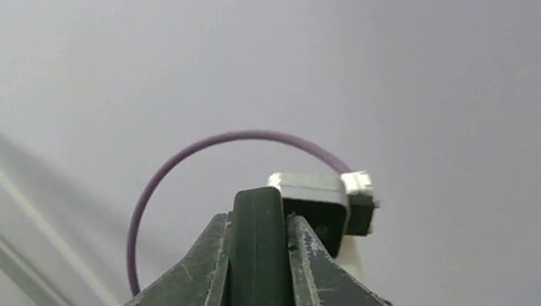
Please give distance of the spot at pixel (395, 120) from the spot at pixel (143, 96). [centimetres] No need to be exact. 38 cm
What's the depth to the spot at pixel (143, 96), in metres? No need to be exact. 0.82 m
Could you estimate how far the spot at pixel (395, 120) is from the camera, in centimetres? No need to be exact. 72 cm
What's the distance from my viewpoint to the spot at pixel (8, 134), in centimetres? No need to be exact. 92 cm
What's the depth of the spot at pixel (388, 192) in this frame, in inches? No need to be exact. 29 in
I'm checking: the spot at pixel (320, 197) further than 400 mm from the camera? no
